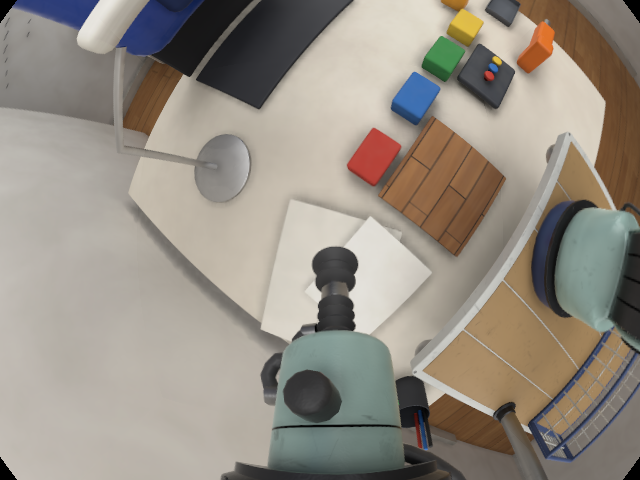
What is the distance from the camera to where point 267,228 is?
537 mm

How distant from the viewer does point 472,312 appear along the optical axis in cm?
26.2

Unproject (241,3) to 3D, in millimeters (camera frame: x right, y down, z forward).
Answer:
(-239, -720, 416)

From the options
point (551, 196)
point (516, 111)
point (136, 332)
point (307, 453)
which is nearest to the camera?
point (307, 453)

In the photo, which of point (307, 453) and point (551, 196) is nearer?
point (307, 453)

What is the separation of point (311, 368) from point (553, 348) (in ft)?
1.578

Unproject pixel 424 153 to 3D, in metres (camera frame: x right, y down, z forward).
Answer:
(0.216, -0.179, 0.426)

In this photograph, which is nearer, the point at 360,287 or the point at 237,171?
the point at 360,287

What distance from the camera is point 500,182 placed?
1.299 ft

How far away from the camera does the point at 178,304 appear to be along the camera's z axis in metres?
0.492

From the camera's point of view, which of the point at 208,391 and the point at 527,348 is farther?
the point at 208,391

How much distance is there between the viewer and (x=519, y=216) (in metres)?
0.411

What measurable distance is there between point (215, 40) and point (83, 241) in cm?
68.6

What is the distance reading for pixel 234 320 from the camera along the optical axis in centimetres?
58.0

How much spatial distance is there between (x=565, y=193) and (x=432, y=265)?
0.321 meters

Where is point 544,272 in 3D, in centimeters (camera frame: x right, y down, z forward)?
(29.0, 4.2, 19.9)

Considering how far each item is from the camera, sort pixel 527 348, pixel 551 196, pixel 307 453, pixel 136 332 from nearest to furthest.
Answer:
pixel 307 453, pixel 551 196, pixel 527 348, pixel 136 332

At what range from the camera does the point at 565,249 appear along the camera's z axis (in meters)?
0.170

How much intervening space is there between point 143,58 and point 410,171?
257.2 cm

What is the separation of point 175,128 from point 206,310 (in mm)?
542

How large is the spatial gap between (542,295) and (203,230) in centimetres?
73.1

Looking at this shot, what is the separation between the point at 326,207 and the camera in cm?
50.3

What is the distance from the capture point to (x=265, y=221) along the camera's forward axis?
0.535 meters
